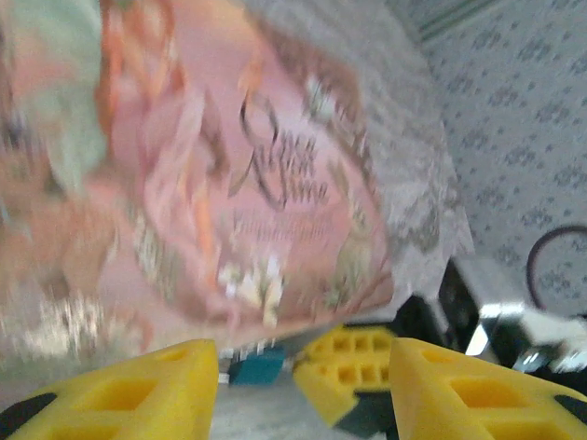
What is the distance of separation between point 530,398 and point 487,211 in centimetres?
70.8

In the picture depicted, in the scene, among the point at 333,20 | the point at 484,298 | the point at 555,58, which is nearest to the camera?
the point at 484,298

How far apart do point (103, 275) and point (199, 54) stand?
10.8cm

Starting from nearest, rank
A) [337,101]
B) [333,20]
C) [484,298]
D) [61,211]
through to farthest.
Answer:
[61,211]
[484,298]
[337,101]
[333,20]

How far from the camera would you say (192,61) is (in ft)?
0.540

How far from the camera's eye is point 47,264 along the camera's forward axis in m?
0.110

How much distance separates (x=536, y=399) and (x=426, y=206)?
1.681 feet

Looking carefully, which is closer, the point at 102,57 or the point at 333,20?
the point at 102,57

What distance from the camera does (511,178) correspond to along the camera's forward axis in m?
0.661

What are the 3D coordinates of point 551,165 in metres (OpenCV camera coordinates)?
(0.440, -0.093, 0.620)

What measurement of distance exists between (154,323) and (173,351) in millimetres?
53

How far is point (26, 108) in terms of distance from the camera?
0.114 metres

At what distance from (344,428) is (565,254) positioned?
1.931 ft

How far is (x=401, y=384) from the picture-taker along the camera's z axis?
82 mm

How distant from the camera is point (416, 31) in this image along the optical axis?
0.699m

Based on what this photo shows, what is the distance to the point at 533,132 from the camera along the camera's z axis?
25.09 inches

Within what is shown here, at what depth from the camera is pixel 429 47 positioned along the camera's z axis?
29.19 inches

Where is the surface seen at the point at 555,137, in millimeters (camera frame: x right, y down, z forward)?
(444, -140, 616)

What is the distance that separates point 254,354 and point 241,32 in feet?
0.552

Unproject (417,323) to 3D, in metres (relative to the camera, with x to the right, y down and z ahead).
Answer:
(0.078, 0.065, 0.228)

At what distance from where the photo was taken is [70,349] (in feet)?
0.358

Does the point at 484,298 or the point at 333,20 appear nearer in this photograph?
the point at 484,298
